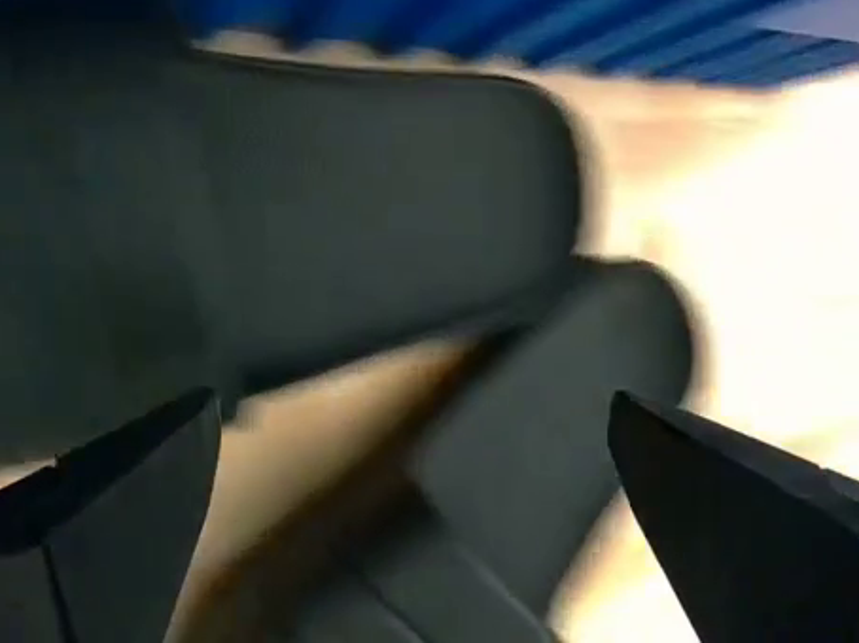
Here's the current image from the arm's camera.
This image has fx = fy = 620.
> Is the black slide near <95, 218> within 3.8 cm of the gripper's line of approach?
no
> Would the hand remain short of the black slide near <95, 218> following a 1.8 cm forward move along its axis?
yes
